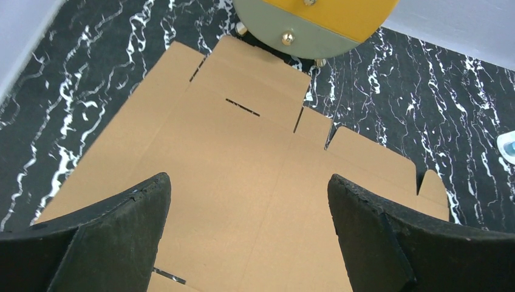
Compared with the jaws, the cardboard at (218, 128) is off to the left.
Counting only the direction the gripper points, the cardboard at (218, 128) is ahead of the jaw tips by 193 millimeters.
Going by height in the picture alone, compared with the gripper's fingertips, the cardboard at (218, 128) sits higher.
